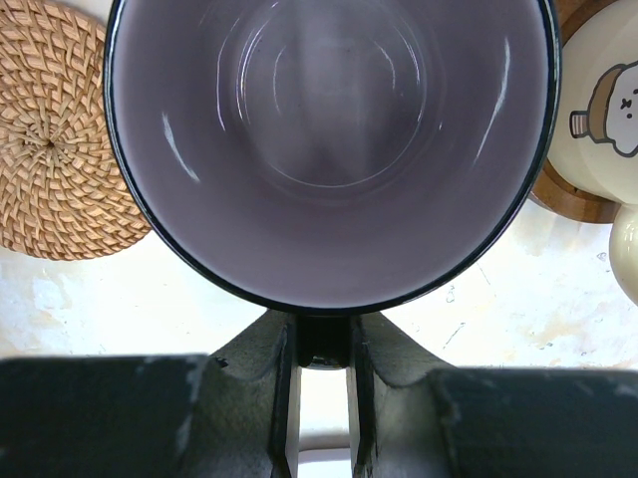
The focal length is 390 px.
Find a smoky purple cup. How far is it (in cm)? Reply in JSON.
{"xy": [329, 149], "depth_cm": 15.8}
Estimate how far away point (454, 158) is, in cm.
10.8
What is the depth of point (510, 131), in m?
0.086
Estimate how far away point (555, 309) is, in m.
0.204
